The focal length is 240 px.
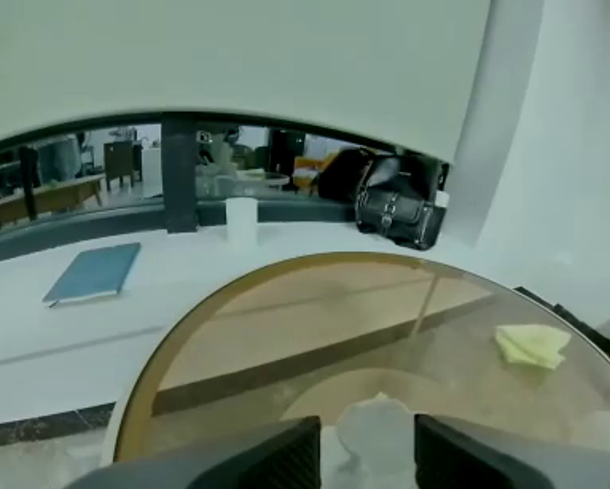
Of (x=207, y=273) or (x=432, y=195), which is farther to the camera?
(x=432, y=195)

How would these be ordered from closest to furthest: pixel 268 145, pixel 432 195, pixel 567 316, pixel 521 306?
1. pixel 521 306
2. pixel 432 195
3. pixel 567 316
4. pixel 268 145

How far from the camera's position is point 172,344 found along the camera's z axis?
0.21 metres

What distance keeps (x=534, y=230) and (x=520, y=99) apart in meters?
0.77

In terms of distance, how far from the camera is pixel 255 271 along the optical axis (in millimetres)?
330

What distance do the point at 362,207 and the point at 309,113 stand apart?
1.013 feet

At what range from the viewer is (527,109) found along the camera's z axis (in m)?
0.60

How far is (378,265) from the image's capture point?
1.424 ft

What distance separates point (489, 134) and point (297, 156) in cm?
376.4

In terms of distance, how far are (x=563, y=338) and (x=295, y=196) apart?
0.91m

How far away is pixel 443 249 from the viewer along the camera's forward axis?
747 millimetres

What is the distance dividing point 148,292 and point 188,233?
256 mm

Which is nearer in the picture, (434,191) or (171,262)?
(171,262)

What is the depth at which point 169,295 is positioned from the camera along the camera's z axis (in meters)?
0.42

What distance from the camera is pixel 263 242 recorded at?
2.027 ft

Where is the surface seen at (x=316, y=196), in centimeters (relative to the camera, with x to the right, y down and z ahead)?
(4.2, -19.6, 100.9)

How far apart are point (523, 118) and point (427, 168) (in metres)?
0.42

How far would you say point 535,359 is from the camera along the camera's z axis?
16.2 cm

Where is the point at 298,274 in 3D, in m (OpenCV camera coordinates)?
(-0.010, 0.045, 0.365)

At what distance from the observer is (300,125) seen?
0.63 meters

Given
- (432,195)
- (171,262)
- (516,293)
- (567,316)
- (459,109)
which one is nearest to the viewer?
(516,293)

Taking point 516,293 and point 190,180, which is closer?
point 516,293

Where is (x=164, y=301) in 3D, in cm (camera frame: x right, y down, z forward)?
(-25.8, 9.2, 42.1)
